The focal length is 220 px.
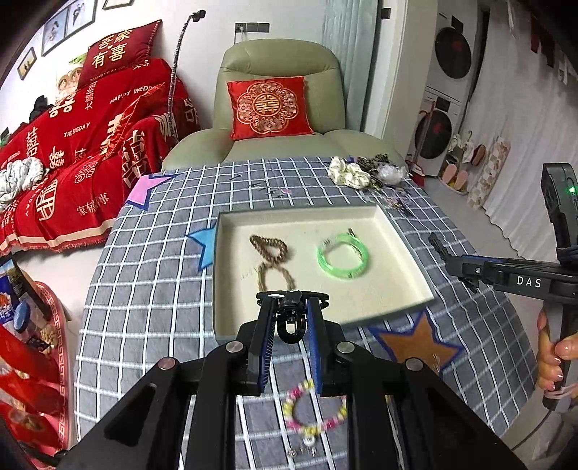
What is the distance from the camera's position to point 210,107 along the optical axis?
53.80 inches

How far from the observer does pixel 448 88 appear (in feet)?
3.754

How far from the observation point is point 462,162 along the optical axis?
5.218 feet

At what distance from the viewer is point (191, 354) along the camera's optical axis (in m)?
0.220

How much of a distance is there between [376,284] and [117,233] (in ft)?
1.551

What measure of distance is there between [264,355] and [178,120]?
4.832ft

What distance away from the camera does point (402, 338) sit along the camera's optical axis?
250 millimetres

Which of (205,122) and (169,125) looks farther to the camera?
(205,122)

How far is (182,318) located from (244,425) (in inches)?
5.96

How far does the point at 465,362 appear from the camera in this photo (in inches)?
8.50

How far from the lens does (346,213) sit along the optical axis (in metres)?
0.396

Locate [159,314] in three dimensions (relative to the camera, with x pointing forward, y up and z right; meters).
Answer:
(0.249, -0.088, -0.175)

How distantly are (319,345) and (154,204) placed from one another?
463 mm

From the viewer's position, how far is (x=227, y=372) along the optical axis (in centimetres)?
6.4

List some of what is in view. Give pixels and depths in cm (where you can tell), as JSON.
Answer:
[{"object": "brown bead bracelet", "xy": [271, 257]}, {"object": "grey tray", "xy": [408, 253], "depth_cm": 32.0}, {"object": "grey checked cloth", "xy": [152, 282], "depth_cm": 28.1}, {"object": "green armchair", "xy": [277, 59], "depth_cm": 94.6}, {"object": "green bangle", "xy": [342, 256]}]

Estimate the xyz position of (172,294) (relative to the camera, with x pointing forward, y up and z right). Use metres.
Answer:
(0.272, -0.065, -0.164)

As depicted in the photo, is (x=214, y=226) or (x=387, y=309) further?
(x=214, y=226)

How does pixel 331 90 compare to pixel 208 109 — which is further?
pixel 208 109
